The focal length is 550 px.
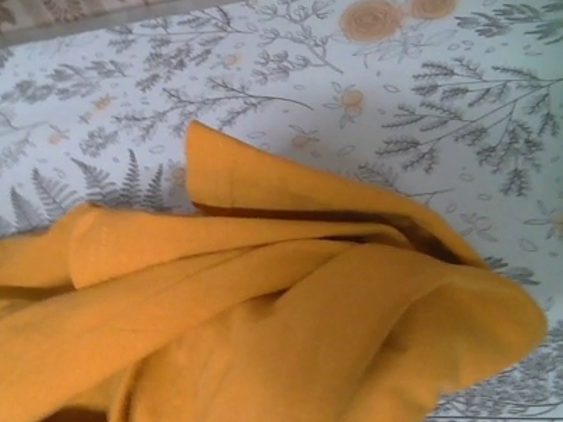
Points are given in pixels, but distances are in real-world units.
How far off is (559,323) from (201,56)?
0.280 metres

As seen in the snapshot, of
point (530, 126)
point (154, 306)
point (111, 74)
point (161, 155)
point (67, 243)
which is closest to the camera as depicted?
point (154, 306)

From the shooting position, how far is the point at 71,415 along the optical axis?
10.37 inches

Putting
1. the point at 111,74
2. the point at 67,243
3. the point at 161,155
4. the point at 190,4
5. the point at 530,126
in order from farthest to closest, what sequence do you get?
1. the point at 190,4
2. the point at 111,74
3. the point at 161,155
4. the point at 530,126
5. the point at 67,243

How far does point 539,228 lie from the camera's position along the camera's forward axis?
0.946ft

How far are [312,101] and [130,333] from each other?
7.55 inches

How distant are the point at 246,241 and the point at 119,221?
62 mm

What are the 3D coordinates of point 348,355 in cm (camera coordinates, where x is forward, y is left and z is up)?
(19.0, -2.3, -5.1)

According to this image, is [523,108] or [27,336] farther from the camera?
[523,108]

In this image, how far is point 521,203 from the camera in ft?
0.973

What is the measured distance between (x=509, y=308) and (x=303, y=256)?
3.18 inches

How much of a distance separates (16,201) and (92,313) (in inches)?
6.51

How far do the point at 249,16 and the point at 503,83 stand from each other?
18.0cm

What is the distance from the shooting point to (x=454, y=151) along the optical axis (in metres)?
0.319

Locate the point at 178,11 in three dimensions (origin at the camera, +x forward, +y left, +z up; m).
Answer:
(0.428, 0.081, 0.154)

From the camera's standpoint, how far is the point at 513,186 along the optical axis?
30.2 cm

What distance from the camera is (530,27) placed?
1.151ft

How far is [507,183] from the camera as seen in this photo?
11.94 inches

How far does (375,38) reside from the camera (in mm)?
370

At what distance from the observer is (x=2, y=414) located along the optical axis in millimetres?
243

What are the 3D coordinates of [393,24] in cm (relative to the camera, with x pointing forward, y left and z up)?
(37.3, -7.3, 12.2)

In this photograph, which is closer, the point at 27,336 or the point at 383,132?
the point at 27,336

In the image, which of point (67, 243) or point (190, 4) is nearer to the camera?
point (67, 243)
